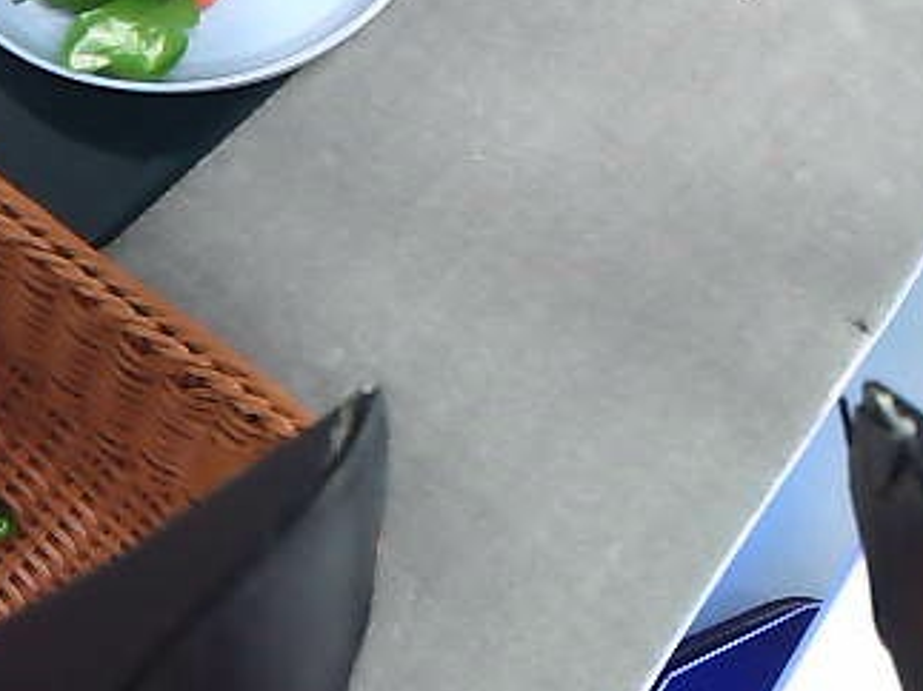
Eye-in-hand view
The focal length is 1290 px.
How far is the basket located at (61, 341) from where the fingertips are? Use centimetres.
approx. 34.6 centimetres
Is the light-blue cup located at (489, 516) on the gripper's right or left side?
I can't see the light-blue cup here.
